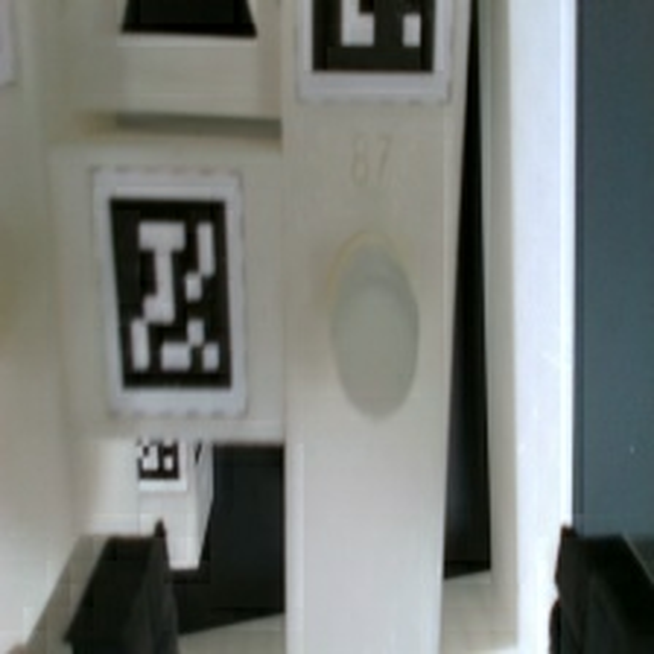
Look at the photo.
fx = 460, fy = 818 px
- So which is further, the spot at pixel (x=150, y=319) or the spot at pixel (x=538, y=427)?
- The spot at pixel (x=538, y=427).
- Give me the direct distance from the spot at pixel (x=532, y=100) to the spot at pixel (x=337, y=599).
- 0.107 m.
- Guess how far the spot at pixel (x=375, y=132) is from the lens.
- 0.078 m.
- Looking at this photo, is the spot at pixel (x=529, y=585) or the spot at pixel (x=337, y=599) farther from where the picture was taken?
- The spot at pixel (x=529, y=585).
- Are the camera and the spot at pixel (x=608, y=392) separated by more than 0.09 m? Reply YES or NO.
- YES.
